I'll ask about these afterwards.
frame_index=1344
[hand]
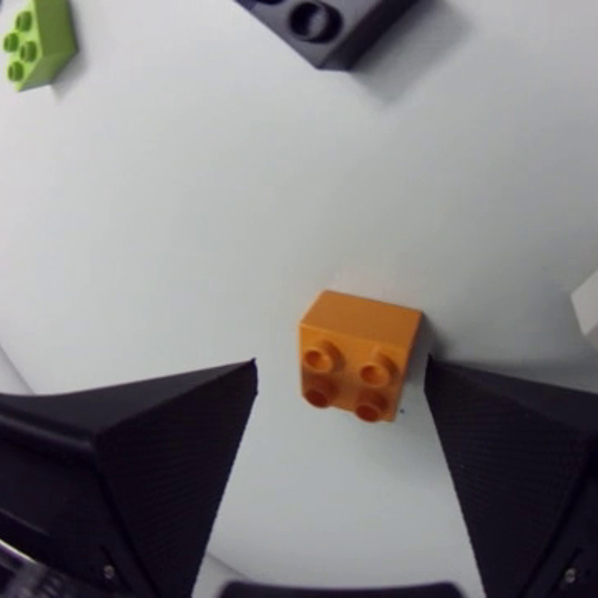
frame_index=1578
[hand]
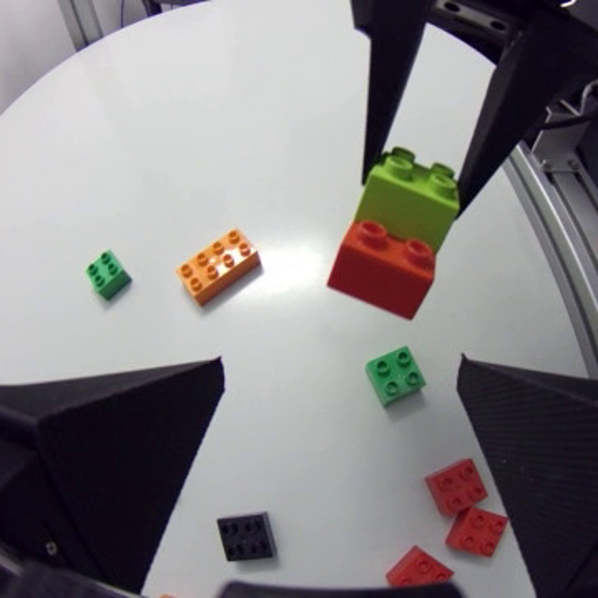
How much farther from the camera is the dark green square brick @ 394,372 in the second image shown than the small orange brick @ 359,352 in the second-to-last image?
149 millimeters.
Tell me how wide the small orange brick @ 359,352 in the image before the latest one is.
31 millimeters.
